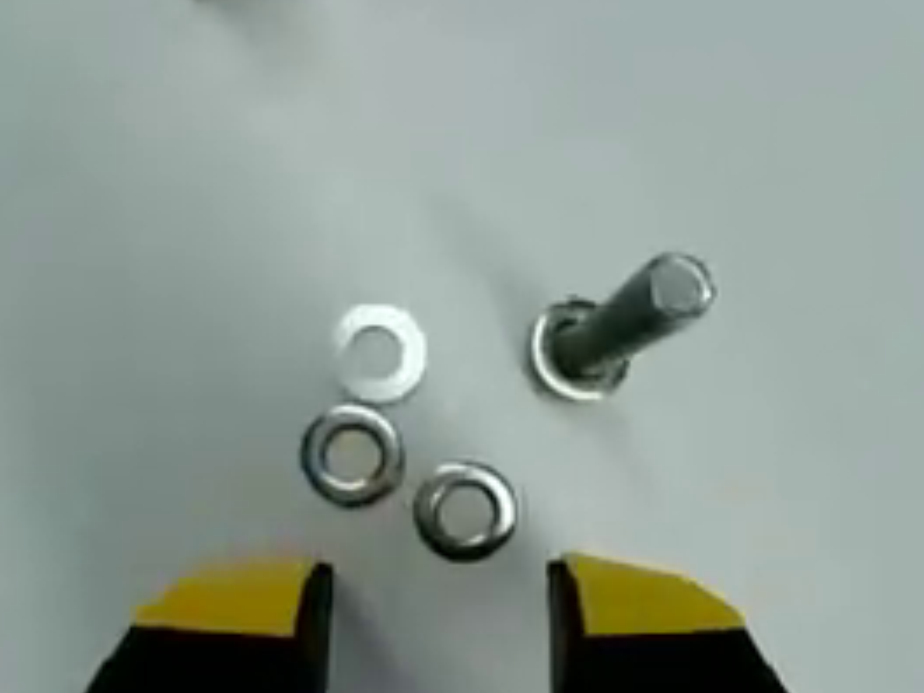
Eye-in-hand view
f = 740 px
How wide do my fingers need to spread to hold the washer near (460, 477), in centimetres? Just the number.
1.9

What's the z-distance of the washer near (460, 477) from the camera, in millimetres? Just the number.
137

